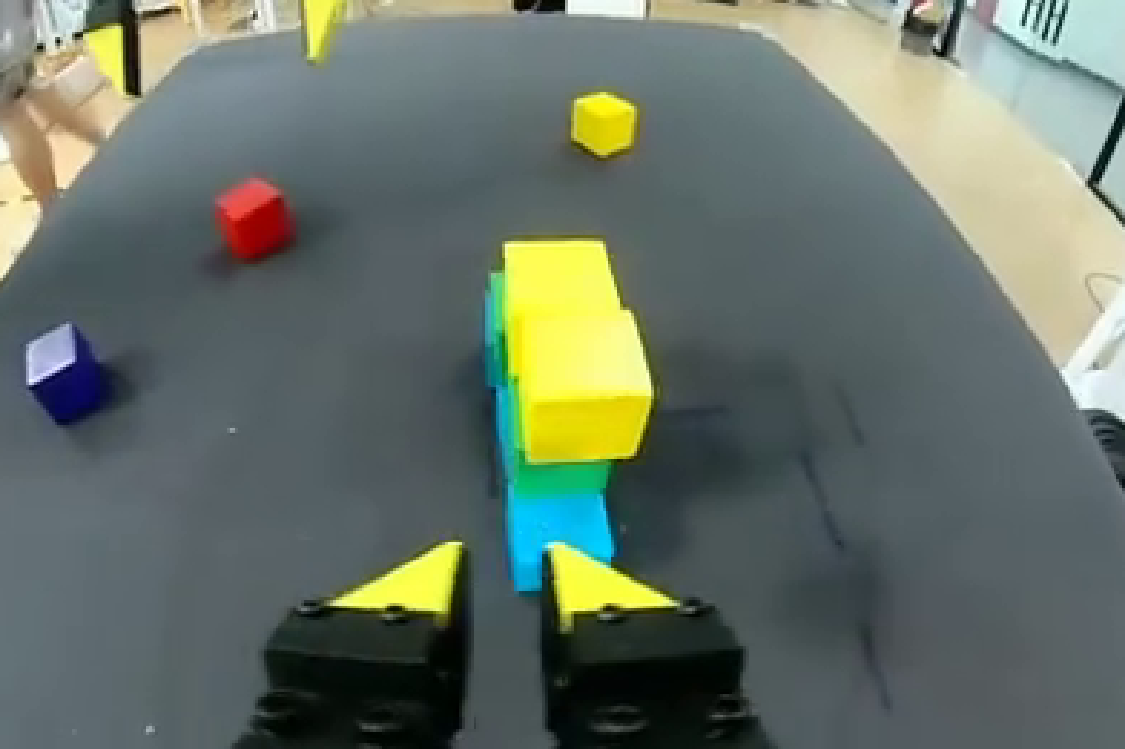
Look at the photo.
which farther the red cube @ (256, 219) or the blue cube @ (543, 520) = red cube
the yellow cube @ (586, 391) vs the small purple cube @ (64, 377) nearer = yellow cube
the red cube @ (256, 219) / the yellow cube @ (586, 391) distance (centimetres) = 23.6
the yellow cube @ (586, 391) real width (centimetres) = 3.2
